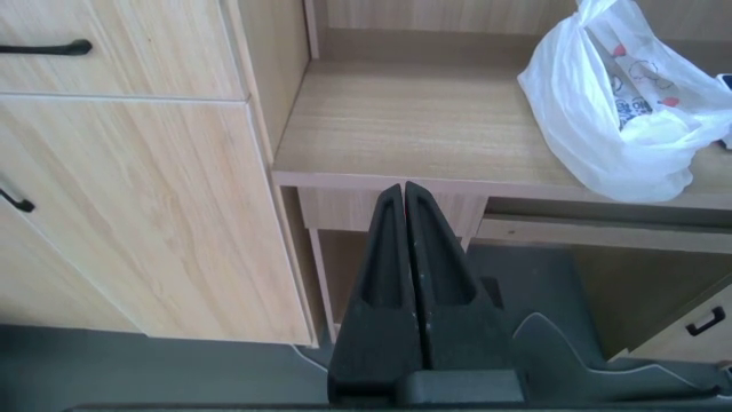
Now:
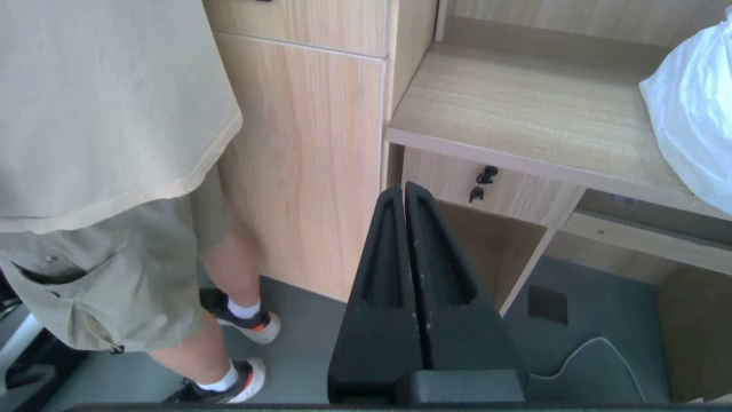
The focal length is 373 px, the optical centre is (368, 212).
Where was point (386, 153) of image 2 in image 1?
[278, 197]
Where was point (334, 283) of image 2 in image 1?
[262, 328]
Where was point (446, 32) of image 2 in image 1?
[322, 48]
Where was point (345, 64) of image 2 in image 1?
[203, 113]
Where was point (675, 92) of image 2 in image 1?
[549, 87]
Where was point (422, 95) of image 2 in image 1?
[306, 124]
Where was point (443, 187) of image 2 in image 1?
[348, 219]
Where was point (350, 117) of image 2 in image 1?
[226, 166]
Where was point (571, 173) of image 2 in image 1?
[470, 185]
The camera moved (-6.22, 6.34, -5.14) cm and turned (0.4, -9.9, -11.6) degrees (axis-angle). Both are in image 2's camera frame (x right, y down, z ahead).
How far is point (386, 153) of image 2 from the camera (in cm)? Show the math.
In image 1: (278, 197)
Lens distortion: small
Corrected for the turn = (278, 197) rotated by (-0.4, 9.9, 11.6) degrees = (348, 189)
Disparity in x = 348 - 386 = -38 px
Pixels from centre = 348 - 368 = -20 px
Depth = (focal length * move right - pixels from centre * move ahead) / disparity = (373 * (-6.22) - (-20) * (-5.14)) / (-38) = (-2320.06 - 102.8) / (-38) = -2422.86 / (-38) = 63.8 cm
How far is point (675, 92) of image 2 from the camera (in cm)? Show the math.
In image 1: (549, 87)
Lens distortion: small
Corrected for the turn = (549, 87) rotated by (-0.4, 9.9, 11.6) degrees = (661, 126)
Disparity in y = 126 - 92 = 34 px
Pixels from centre = 126 - 212 = -86 px
Depth = (focal length * move down - pixels from centre * move ahead) / disparity = (373 * 6.34 - (-86) * (-5.14)) / 34 = (2364.82 - 442.04) / 34 = 1922.78 / 34 = 56.6 cm
